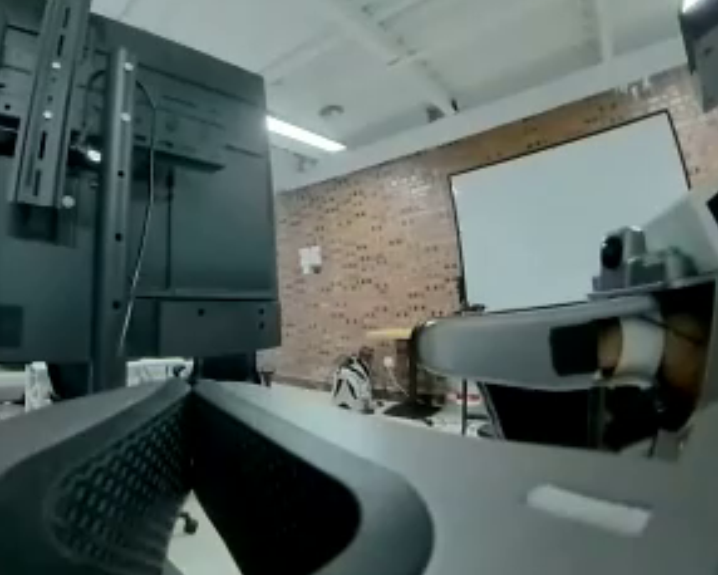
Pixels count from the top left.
> Estimate, in the real 3D scene, the distance from point column 312, row 292 to point column 91, row 33.
(a) 1.89 metres (b) 8.66 metres (c) 4.05 metres
c
> How far off is point column 448, row 18 from whoever took this picture?
(a) 8.89 metres (b) 1.25 metres (c) 2.40 metres (d) 4.62 metres
c
> Say whether point column 443, row 219 is located less than 7 metres from the camera that shot this.
(a) No (b) Yes
b
> Tell me the distance between point column 460, row 99 and point column 315, row 234.
(a) 3.18 metres (b) 1.40 metres (c) 2.11 metres (d) 4.80 metres
c
> Is it more than 2 metres from the camera to point column 460, row 99?
(a) No (b) Yes
b
